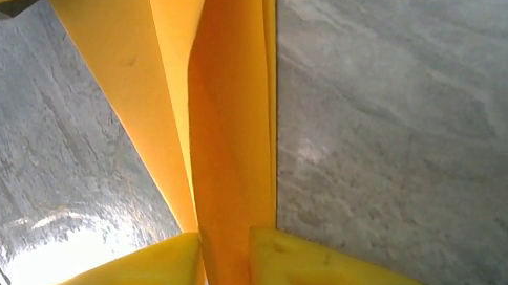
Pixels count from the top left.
To bring the fingertips to the layered orange paper at column 170, row 20, the gripper must move 15 millimetres left, 44 millimetres up and 35 millimetres forward.
